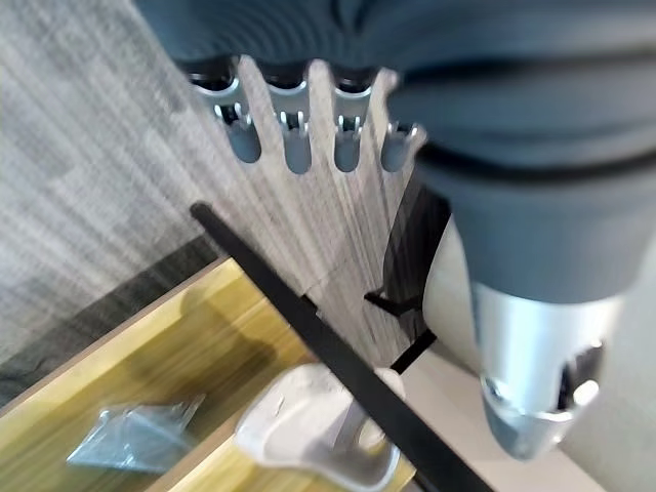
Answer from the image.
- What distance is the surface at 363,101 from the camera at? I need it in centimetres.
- 12.7 centimetres, roughly.
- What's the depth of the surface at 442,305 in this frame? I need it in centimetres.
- The camera is 66.4 centimetres from the surface at 442,305.
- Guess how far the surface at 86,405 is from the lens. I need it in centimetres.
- Depth: 36.5 centimetres.
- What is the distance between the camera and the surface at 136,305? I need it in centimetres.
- Somewhere near 46.2 centimetres.
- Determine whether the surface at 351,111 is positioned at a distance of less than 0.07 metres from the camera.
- nope
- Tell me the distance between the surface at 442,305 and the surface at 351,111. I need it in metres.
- I'd say 0.594 metres.
